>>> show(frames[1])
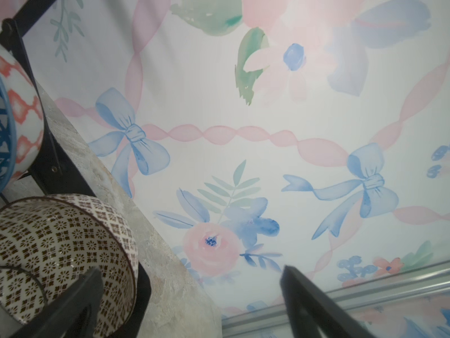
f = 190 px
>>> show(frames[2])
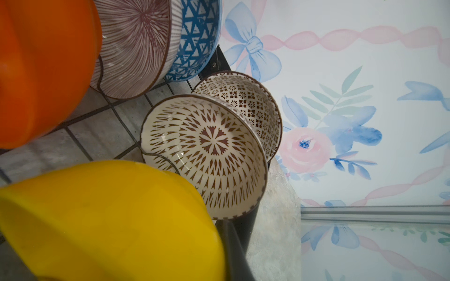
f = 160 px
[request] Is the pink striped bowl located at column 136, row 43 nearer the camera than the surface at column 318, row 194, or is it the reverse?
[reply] The pink striped bowl located at column 136, row 43.
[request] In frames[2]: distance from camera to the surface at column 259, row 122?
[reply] 16.9 centimeters.
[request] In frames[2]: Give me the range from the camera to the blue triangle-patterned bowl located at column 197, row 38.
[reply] 14.1 centimeters.
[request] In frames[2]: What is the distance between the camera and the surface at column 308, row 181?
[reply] 46.1 centimeters.
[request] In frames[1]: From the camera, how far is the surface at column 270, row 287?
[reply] 47.0 centimeters.
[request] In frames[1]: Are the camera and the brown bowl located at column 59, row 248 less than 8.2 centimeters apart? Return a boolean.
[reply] False
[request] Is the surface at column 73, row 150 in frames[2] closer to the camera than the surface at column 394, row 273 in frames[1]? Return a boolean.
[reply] True
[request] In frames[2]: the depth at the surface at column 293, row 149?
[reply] 41.7 centimeters.
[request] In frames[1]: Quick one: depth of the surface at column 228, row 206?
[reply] 36.6 centimeters.
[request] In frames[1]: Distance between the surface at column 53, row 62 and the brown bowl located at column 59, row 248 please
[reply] 24.1 centimeters.
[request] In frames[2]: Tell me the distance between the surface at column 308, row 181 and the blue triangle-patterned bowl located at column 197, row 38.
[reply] 47.8 centimeters.
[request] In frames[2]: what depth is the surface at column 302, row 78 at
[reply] 31.4 centimeters.
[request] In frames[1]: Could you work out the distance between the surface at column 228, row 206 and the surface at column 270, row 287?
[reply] 24.2 centimeters.
